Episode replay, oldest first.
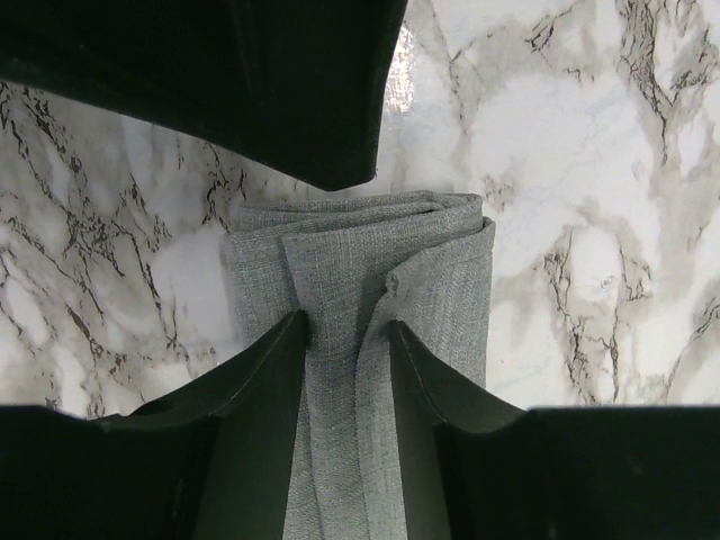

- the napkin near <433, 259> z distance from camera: 5.7 inches
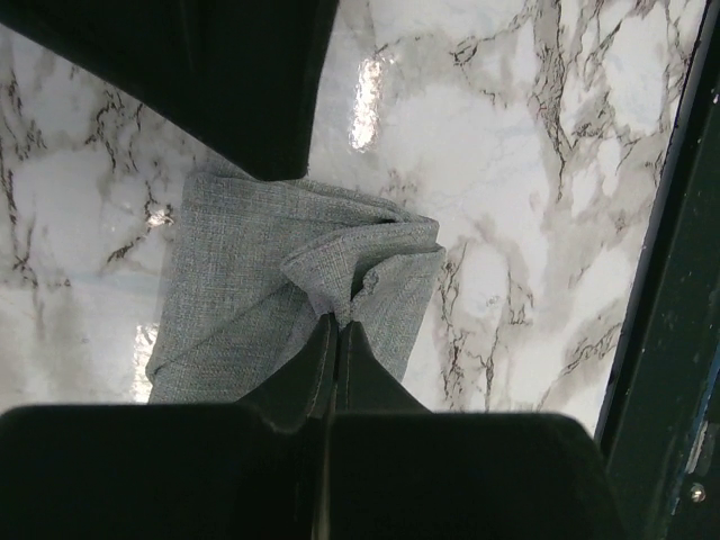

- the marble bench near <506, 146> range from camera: 7.6 inches
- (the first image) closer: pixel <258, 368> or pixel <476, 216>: pixel <258, 368>
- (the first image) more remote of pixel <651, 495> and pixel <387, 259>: pixel <387, 259>
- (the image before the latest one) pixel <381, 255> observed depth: 5.7 inches
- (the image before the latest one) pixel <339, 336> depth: 5.9 inches
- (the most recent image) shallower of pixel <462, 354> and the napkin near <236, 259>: the napkin near <236, 259>
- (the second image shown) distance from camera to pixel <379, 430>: 1.3 inches
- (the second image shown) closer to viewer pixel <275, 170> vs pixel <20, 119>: pixel <275, 170>
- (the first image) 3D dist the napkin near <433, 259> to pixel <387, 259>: 0.6 inches
